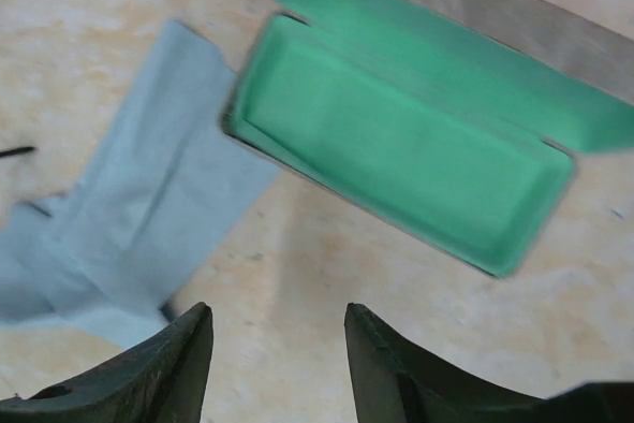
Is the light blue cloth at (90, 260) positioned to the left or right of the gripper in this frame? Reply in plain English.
To bring the tool in line with the light blue cloth at (90, 260), nudge it left.
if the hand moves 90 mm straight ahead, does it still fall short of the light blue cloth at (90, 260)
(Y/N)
N
